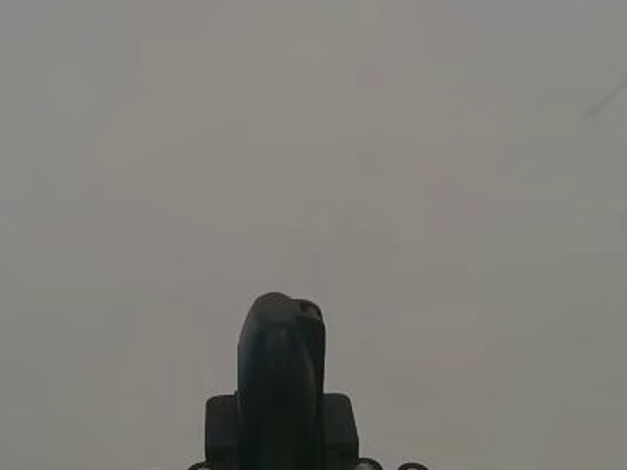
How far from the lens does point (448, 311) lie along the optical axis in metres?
0.49

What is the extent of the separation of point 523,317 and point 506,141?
120 mm

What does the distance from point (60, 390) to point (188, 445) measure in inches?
5.43

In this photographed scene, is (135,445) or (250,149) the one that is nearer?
(250,149)

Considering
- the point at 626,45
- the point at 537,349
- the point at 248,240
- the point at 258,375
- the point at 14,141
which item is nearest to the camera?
the point at 258,375

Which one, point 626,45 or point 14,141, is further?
point 14,141

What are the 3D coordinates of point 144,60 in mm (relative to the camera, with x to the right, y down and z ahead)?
(-134, -137, 529)

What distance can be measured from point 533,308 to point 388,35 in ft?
0.69

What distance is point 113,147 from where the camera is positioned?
1.801 ft

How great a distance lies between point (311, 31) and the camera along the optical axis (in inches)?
19.22

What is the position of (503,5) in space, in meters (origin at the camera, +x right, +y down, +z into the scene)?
(0.119, -0.145, 0.451)

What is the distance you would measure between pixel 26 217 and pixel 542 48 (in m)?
0.44

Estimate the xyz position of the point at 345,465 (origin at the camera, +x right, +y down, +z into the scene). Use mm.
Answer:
(7, 53, 152)

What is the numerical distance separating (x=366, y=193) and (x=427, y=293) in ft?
0.27

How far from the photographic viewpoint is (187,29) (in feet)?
1.69

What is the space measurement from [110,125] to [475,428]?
370 mm

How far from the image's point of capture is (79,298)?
1.908ft

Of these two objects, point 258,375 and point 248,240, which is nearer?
point 258,375

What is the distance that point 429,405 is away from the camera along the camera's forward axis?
50.2 centimetres

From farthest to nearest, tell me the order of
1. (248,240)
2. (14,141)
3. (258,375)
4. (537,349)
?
1. (14,141)
2. (248,240)
3. (537,349)
4. (258,375)

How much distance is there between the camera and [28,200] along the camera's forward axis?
0.58 meters

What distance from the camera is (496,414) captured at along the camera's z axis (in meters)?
0.49

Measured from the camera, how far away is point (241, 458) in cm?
15.2
